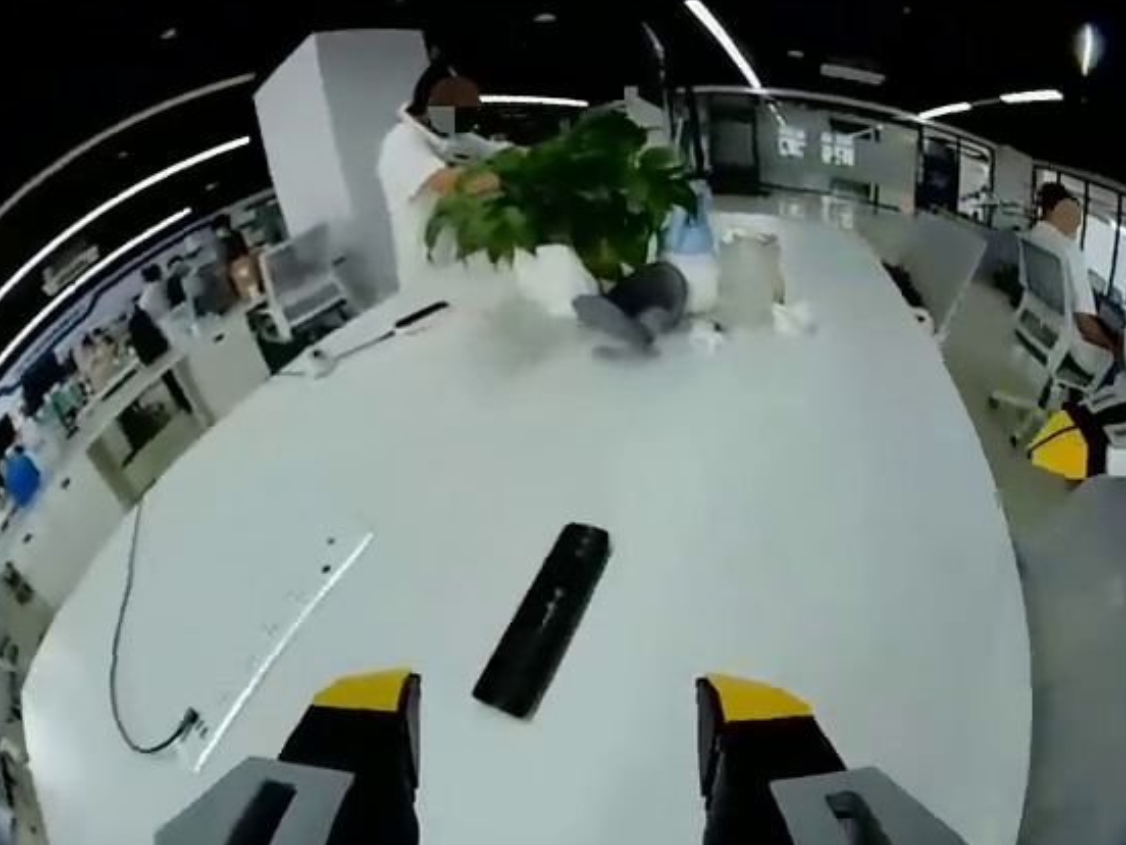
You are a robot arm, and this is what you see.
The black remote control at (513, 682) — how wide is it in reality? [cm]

I'd say 4.0 cm.

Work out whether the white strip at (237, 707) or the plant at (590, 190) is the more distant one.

the plant

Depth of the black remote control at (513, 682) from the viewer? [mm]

238 mm.

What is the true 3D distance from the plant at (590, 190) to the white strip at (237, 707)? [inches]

Just about 26.0 in.

